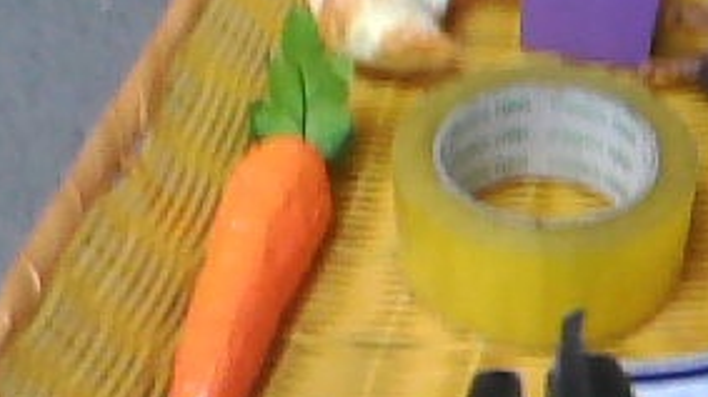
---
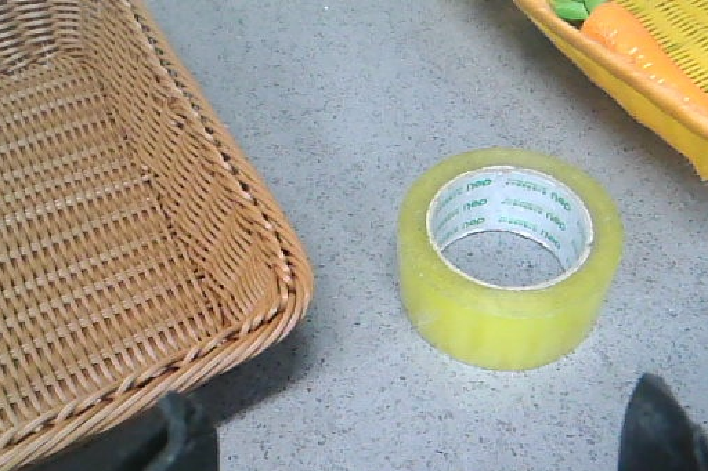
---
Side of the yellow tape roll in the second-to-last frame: right.
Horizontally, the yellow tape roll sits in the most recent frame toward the right.
